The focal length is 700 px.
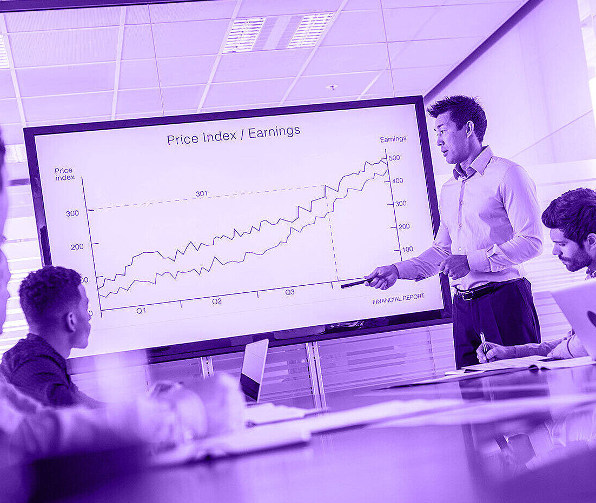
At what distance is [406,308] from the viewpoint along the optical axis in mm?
3466

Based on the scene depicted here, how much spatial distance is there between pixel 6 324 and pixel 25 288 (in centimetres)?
227

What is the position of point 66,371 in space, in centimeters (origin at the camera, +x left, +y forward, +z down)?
(65, 196, 34)

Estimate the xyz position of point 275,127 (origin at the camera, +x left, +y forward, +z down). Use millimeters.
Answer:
(115, 3482, -622)

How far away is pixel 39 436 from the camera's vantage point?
65 cm

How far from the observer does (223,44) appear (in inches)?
173

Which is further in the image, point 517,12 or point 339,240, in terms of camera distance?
point 517,12

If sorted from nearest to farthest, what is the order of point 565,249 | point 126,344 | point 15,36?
point 565,249
point 126,344
point 15,36

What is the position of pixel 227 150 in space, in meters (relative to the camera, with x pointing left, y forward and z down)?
(0.34, 3.42, -0.50)

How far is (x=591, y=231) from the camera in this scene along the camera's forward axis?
2309mm

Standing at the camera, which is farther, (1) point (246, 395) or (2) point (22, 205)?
(2) point (22, 205)

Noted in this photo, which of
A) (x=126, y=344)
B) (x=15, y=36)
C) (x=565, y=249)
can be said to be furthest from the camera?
(x=15, y=36)

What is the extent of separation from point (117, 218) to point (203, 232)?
1.34 feet

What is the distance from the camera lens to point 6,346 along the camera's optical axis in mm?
4201

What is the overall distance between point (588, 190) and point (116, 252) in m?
2.05

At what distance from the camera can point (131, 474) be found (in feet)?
2.41

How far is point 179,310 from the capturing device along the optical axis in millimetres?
3297

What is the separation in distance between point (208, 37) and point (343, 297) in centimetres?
193

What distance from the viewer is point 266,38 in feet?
14.5

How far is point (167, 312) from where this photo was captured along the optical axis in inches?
129

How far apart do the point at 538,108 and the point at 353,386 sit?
2.26m

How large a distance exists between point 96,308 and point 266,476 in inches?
103

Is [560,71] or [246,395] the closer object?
[246,395]
